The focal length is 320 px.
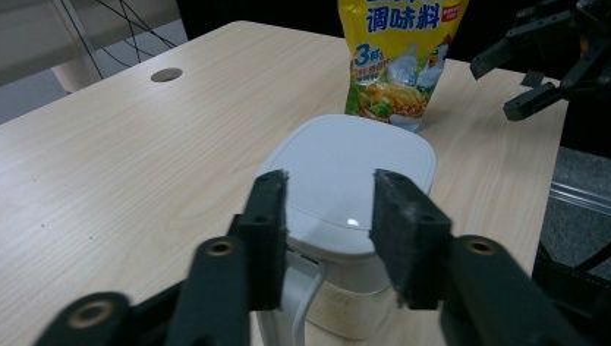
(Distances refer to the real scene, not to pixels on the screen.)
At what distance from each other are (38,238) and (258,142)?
214 mm

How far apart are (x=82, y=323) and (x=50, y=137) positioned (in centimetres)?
42.5

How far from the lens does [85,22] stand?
1.069 m

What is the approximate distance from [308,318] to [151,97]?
0.372m

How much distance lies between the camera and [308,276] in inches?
5.41

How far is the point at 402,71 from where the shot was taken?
1.037ft

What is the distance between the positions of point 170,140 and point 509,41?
37.8 cm

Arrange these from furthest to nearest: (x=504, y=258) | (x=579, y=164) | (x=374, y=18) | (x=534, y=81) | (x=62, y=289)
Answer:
1. (x=579, y=164)
2. (x=534, y=81)
3. (x=374, y=18)
4. (x=62, y=289)
5. (x=504, y=258)

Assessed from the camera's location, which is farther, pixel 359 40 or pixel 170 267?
pixel 359 40

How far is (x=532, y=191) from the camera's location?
0.931ft

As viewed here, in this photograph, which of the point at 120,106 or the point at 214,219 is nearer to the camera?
the point at 214,219

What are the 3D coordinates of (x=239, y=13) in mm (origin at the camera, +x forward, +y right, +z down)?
(1156, -241, -580)

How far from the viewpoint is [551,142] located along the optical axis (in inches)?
13.04

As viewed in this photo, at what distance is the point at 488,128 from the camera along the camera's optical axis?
354 mm

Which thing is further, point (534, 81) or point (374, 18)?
point (534, 81)

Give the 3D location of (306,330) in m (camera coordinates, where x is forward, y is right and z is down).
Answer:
(0.205, 0.001, 0.102)

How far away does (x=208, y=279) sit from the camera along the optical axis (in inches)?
2.40

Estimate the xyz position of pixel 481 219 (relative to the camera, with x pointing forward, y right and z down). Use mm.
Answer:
(264, 147, 39)

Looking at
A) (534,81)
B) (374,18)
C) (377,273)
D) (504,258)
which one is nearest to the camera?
(504,258)

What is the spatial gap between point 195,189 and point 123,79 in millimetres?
291

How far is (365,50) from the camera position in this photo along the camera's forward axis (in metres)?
0.311

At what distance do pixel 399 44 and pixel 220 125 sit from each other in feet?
0.707

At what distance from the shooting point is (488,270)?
2.41 inches
